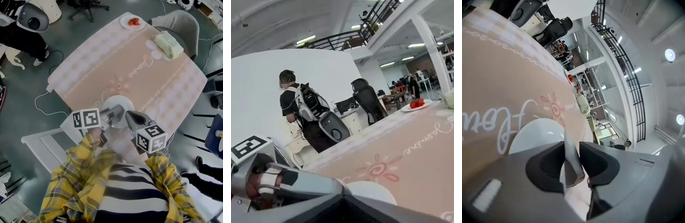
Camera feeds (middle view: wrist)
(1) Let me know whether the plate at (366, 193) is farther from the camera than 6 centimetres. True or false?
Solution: True
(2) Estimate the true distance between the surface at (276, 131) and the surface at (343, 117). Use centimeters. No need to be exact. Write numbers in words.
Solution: One hundred thirty-six centimetres
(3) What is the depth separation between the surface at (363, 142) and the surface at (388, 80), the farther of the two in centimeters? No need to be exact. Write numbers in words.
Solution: Four hundred forty-five centimetres
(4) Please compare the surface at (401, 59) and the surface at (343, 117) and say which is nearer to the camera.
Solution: The surface at (343, 117)
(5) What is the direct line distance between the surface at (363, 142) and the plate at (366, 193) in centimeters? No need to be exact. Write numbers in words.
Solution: Twenty-four centimetres
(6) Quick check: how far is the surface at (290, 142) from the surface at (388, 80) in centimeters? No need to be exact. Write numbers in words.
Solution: Four hundred seventy centimetres
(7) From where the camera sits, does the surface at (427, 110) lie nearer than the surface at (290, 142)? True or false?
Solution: True
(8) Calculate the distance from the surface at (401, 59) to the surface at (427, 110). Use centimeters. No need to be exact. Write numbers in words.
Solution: Five hundred thirty-three centimetres
